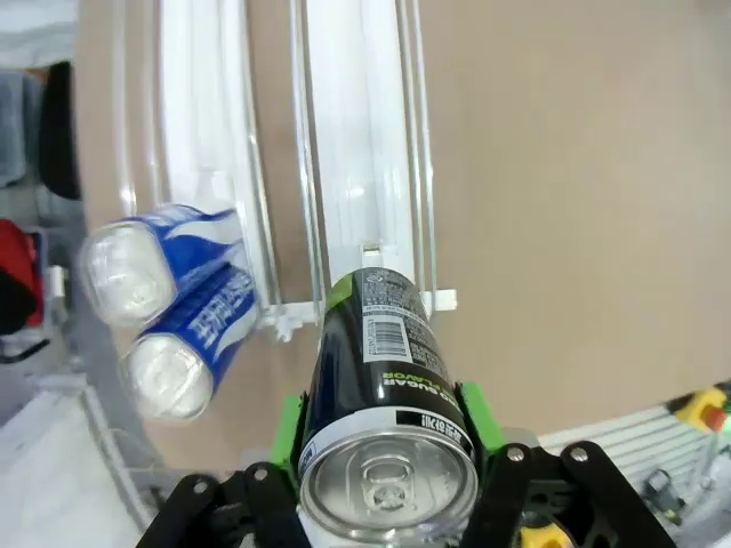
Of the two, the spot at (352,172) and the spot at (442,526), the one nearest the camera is the spot at (442,526).
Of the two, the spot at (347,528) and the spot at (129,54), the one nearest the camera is the spot at (347,528).
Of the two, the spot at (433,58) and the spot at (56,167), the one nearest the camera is the spot at (433,58).
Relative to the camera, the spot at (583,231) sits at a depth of 319 mm.
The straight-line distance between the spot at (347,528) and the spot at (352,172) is 240 mm.
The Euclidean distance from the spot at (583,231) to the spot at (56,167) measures 1006 mm.
